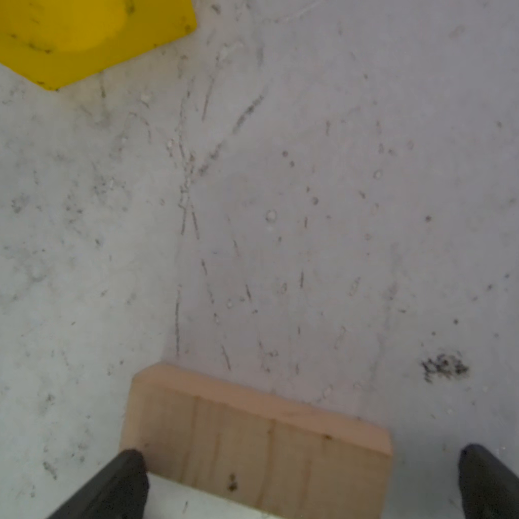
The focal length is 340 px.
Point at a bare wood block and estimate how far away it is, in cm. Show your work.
Location: (302, 463)
Edge pixels: (126, 409), (386, 490)
Span in the image = √((386 − 126)² + (490 − 409)²) = 272 px
Real span ≈ 7.3 cm
Distance = focal length × real span ÷ span in the image = 340 × 7.3 ÷ 272 = 9.1 cm
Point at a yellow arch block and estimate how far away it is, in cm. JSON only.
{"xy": [59, 26], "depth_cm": 10.4}
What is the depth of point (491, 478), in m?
0.080
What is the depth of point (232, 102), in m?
0.110
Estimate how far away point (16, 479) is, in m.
0.121
